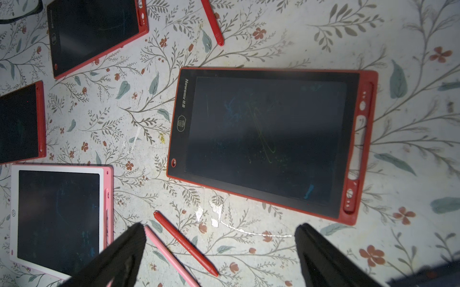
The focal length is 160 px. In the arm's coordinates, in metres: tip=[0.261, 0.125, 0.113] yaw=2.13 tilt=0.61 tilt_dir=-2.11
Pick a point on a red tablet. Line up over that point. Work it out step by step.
Red tablet: at (262, 142)
Spot straight below the gripper: (249, 193)
Error right in the image ~ 0.016 m
Error up in the image ~ 0.055 m
Image right, in the arm's axes = (cos(yaw), sin(yaw)) = (cos(2.13), sin(2.13)) = (-0.531, 0.848)
Image up, in the arm's axes = (-sin(yaw), cos(yaw)) = (-0.848, -0.531)
Move = error right * image right + error up * image up = 0.016 * (-0.531, 0.848) + 0.055 * (-0.848, -0.531) = (-0.055, -0.016) m
Goal = tip + move = (0.261, 0.125) + (-0.055, -0.016) = (0.206, 0.109) m
Distance to move = sqrt((-0.055)**2 + (-0.016)**2) = 0.057 m
Lined up before the move (within 0.02 m)? 0.057 >= 0.02, so no
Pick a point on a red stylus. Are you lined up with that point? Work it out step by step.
Red stylus: at (211, 22)
Spot straight below the gripper: (249, 193)
Error right in the image ~ -0.047 m
Error up in the image ~ 0.203 m
Image right, in the arm's axes = (cos(yaw), sin(yaw)) = (cos(2.13), sin(2.13)) = (-0.531, 0.848)
Image up, in the arm's axes = (-sin(yaw), cos(yaw)) = (-0.848, -0.531)
Move = error right * image right + error up * image up = -0.047 * (-0.531, 0.848) + 0.203 * (-0.848, -0.531) = (-0.147, -0.148) m
Goal = tip + move = (0.261, 0.125) + (-0.147, -0.148) = (0.114, -0.023) m
Distance to move = sqrt((-0.147)**2 + (-0.148)**2) = 0.209 m
Lined up (within 0.02 m)? 0.209 >= 0.02, so no
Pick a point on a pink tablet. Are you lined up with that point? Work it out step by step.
Pink tablet: at (61, 196)
Spot straight below the gripper: (249, 193)
Error right in the image ~ -0.336 m
Error up in the image ~ -0.030 m
Image right, in the arm's axes = (cos(yaw), sin(yaw)) = (cos(2.13), sin(2.13)) = (-0.531, 0.848)
Image up, in the arm's axes = (-sin(yaw), cos(yaw)) = (-0.848, -0.531)
Move = error right * image right + error up * image up = -0.336 * (-0.531, 0.848) + (-0.030) * (-0.848, -0.531) = (0.204, -0.269) m
Goal = tip + move = (0.261, 0.125) + (0.204, -0.269) = (0.465, -0.144) m
Distance to move = sqrt(0.204**2 + (-0.269)**2) = 0.338 m
Lined up (within 0.02 m)? 0.338 >= 0.02, so no
